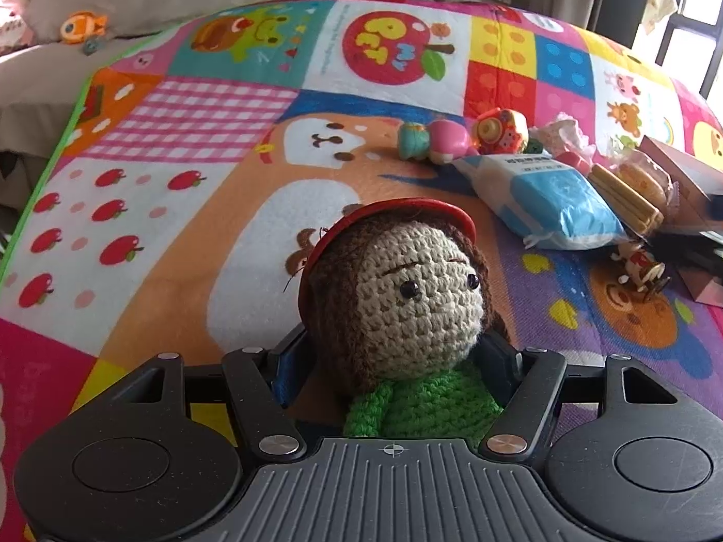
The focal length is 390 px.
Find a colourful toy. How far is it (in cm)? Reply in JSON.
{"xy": [441, 141], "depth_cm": 30.0}
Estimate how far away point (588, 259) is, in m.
0.26
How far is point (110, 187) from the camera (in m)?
0.25
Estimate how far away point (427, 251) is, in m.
0.12
